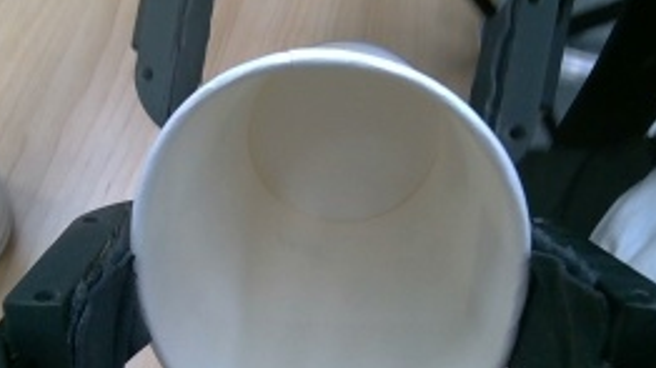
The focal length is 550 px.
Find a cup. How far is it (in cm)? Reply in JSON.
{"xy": [331, 214], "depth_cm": 16.4}
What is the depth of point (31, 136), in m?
0.270
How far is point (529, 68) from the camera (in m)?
0.127
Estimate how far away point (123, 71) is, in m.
0.299
